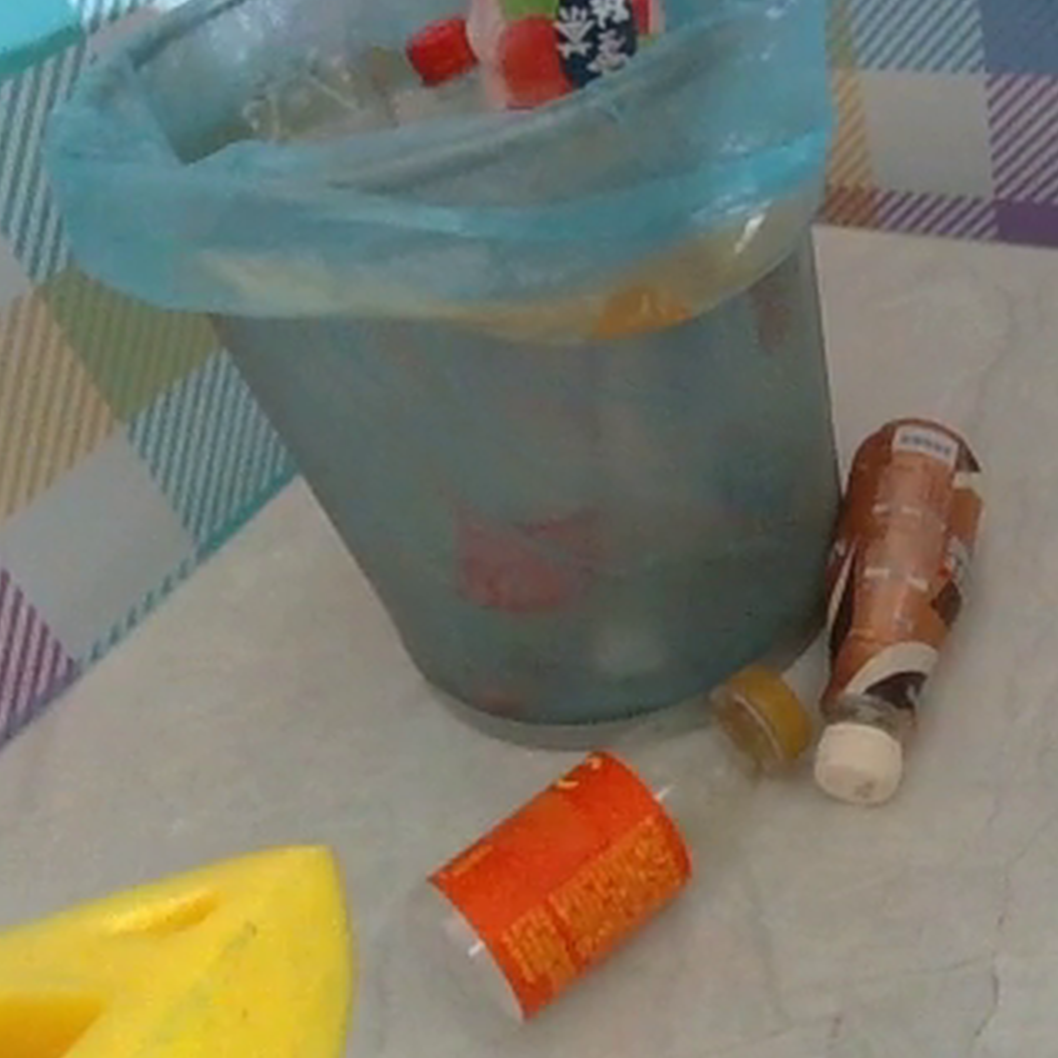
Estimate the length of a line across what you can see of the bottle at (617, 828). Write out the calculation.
True size ≈ 5.6 cm
Edges: (573, 770), (671, 900)
Size in pixels = sqrt((671 - 573)^2 + (900 - 770)^2) = 163 px
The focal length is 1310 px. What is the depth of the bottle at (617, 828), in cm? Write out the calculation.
Depth = focal length * true size / size in pixels = 1310 * 5.6 / 163 = 45.0 cm
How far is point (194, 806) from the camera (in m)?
0.57
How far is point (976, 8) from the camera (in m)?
0.79
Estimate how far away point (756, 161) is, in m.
0.41
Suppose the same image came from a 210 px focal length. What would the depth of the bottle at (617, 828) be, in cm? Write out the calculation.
Depth = focal length * true size / size in pixels = 210 * 5.6 / 163 = 7.2 cm
